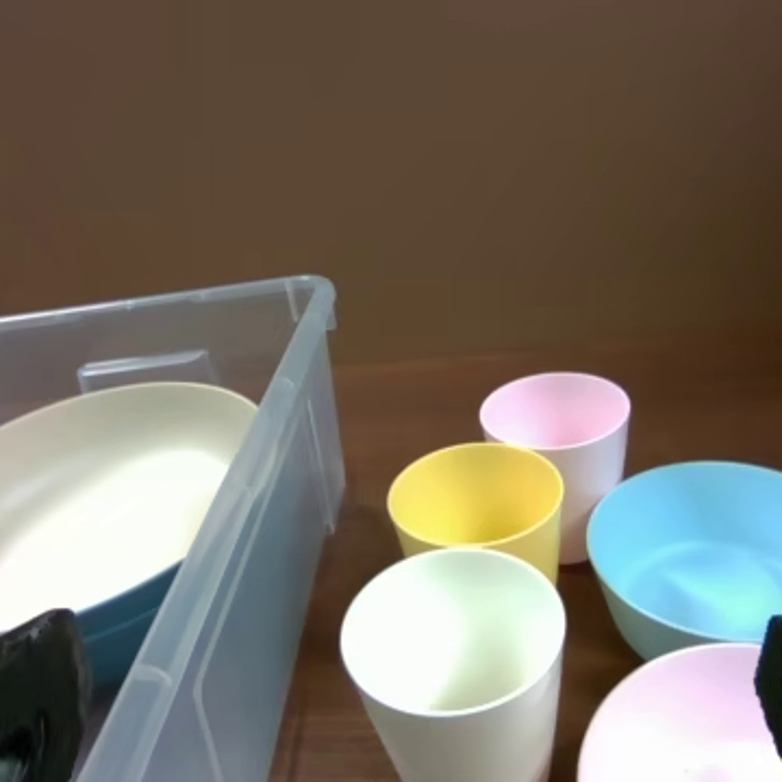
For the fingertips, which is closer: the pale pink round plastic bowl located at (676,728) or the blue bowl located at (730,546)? Of the pale pink round plastic bowl located at (676,728) and the blue bowl located at (730,546), the fingers are closer to the pale pink round plastic bowl.
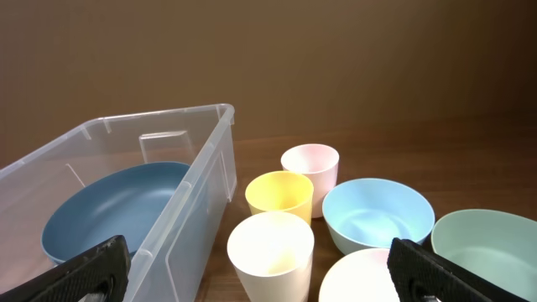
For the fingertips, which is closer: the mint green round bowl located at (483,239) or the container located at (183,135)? Of the mint green round bowl located at (483,239) and the container located at (183,135), the fingers are closer to the mint green round bowl.
